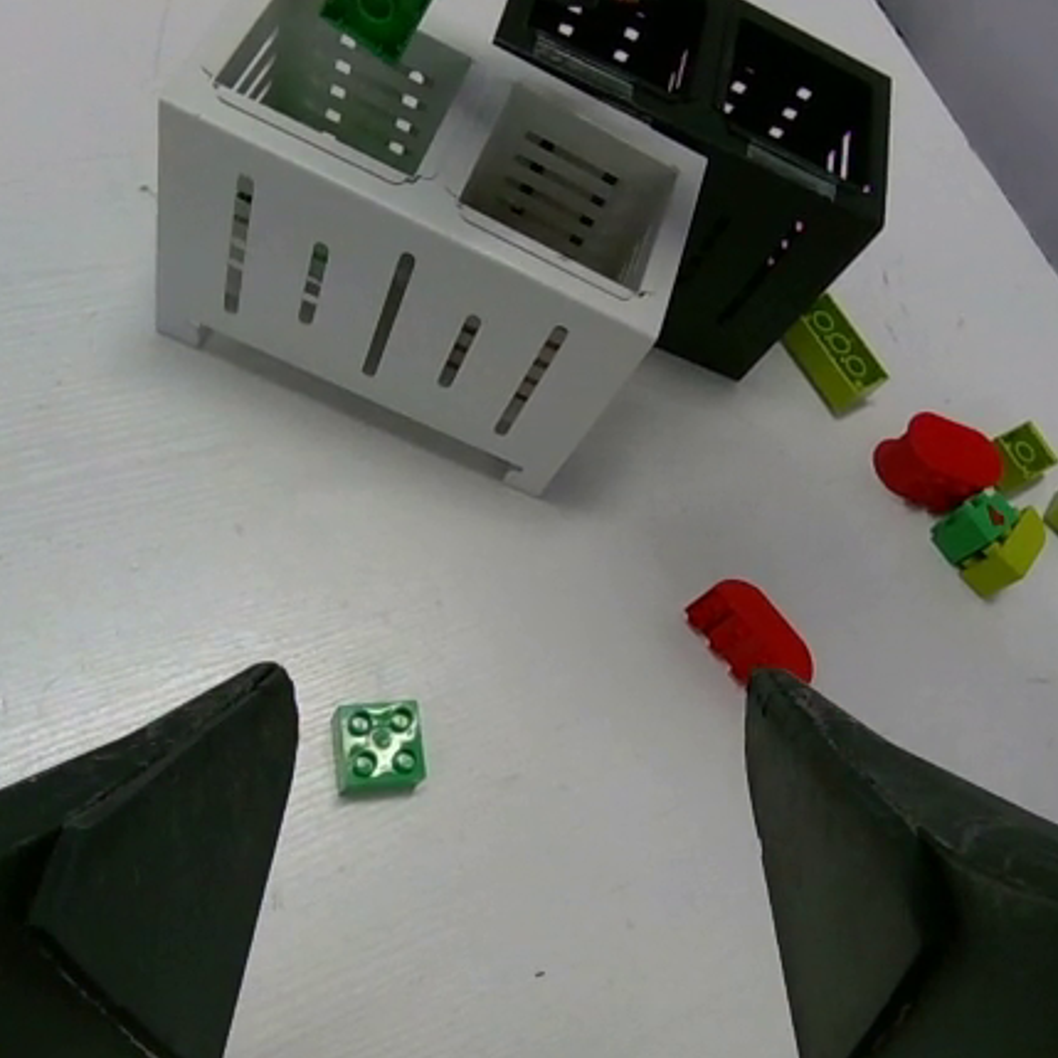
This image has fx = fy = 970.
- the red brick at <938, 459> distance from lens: 52.8 centimetres.
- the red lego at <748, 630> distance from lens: 44.3 centimetres.
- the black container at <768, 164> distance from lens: 41.8 centimetres.
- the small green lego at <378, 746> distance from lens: 37.6 centimetres.
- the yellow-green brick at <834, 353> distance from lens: 55.1 centimetres.
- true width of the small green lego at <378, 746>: 3.4 centimetres.
